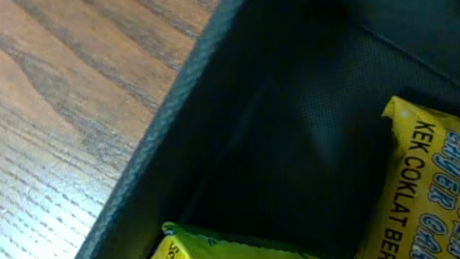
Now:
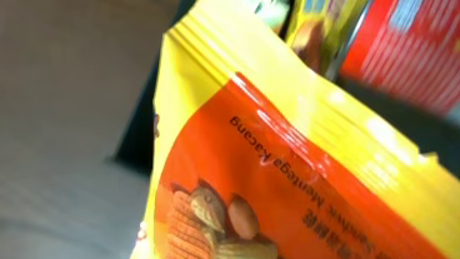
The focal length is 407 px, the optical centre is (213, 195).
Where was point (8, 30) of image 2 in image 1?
out of view
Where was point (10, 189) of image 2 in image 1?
out of view
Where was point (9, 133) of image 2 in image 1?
out of view
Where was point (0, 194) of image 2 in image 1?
out of view
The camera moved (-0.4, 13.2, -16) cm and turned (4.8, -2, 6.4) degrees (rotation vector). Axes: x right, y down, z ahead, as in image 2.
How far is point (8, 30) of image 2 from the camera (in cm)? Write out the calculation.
Match in image 1: out of view, so can't triangulate
Depth: about 31.6 cm
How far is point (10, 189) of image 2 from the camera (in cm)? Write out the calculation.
Match in image 1: out of view, so can't triangulate
Depth: about 32.2 cm
